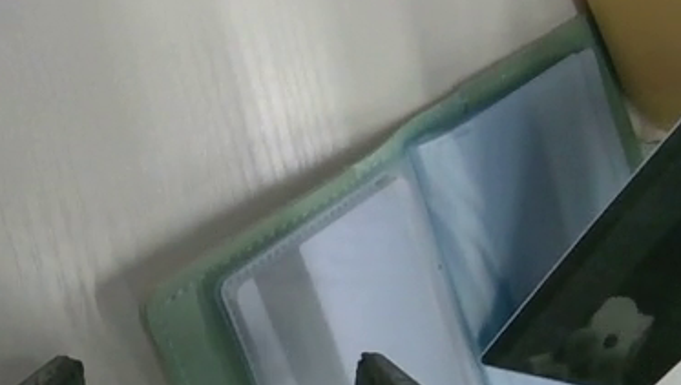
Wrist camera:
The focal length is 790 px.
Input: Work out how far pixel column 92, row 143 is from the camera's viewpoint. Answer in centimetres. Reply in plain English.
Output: Pixel column 92, row 143 lies at roughly 14.8 cm from the camera.
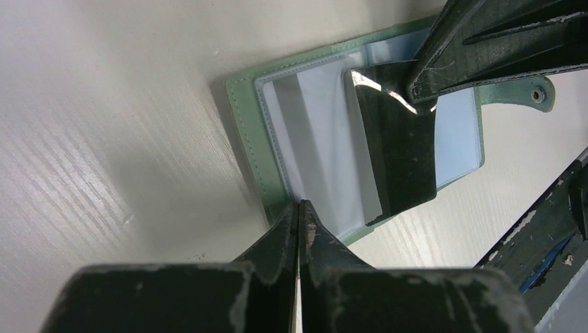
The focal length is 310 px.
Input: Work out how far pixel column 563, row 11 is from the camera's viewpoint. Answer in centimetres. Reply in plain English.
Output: Pixel column 563, row 11 lies at roughly 12.0 cm from the camera.
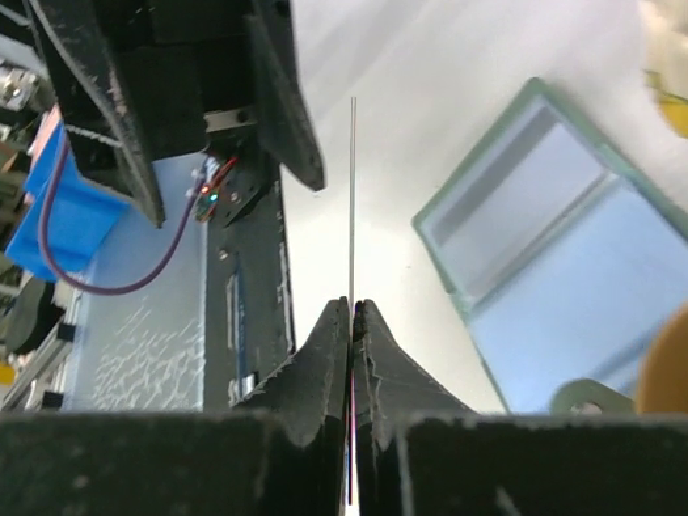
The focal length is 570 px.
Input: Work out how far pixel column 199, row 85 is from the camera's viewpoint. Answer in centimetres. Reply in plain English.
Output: Pixel column 199, row 85 lies at roughly 27.4 cm from the camera.
